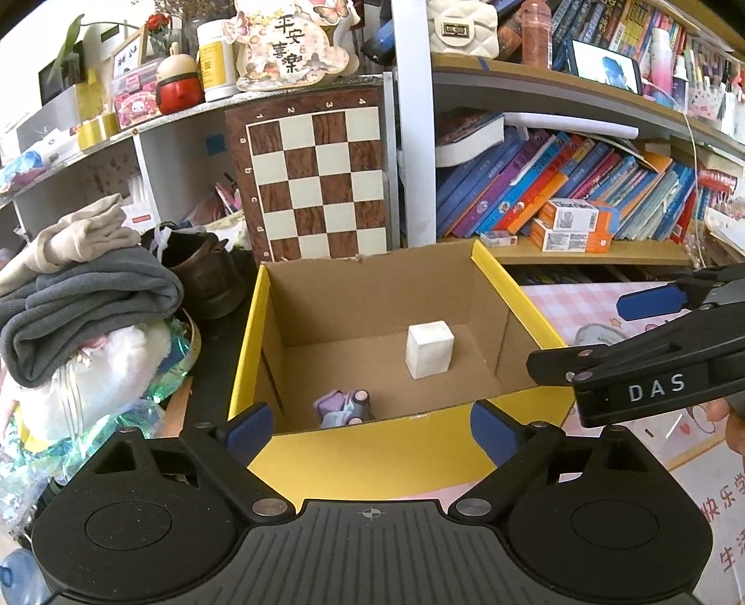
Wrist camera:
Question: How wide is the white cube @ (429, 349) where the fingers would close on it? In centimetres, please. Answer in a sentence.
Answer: The true width of the white cube @ (429, 349) is 5.0 centimetres.

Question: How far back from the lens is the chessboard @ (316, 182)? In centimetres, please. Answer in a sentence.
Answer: The distance between the lens and the chessboard @ (316, 182) is 31.7 centimetres.

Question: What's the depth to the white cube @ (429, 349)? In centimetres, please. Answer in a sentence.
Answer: Measured from the camera, the white cube @ (429, 349) is 34.4 centimetres away.

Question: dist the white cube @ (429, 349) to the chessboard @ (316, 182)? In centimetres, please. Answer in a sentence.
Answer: From the white cube @ (429, 349) to the chessboard @ (316, 182) it is 20.0 centimetres.

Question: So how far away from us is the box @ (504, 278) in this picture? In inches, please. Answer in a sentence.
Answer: The range from the camera to the box @ (504, 278) is 12.1 inches.

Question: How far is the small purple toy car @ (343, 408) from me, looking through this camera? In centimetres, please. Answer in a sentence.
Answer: Seen from the camera, the small purple toy car @ (343, 408) lies at a depth of 29.3 centimetres.

